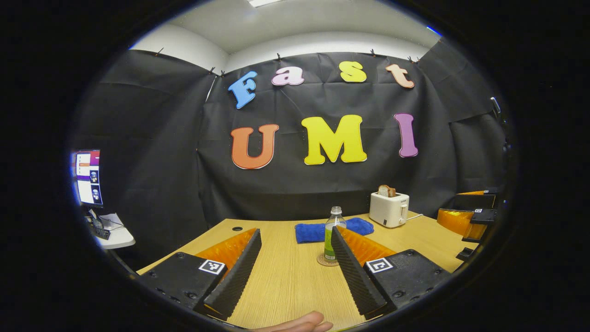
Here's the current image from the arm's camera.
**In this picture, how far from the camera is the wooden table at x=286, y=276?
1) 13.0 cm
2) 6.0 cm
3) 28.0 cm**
3) 28.0 cm

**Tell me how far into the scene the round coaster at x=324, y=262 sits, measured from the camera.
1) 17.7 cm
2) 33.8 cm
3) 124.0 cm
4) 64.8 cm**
2) 33.8 cm

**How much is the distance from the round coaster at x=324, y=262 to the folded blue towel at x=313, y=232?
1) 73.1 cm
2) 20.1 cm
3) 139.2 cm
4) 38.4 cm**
2) 20.1 cm

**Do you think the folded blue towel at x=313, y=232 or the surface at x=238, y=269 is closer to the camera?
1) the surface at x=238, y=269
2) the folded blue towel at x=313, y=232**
1) the surface at x=238, y=269

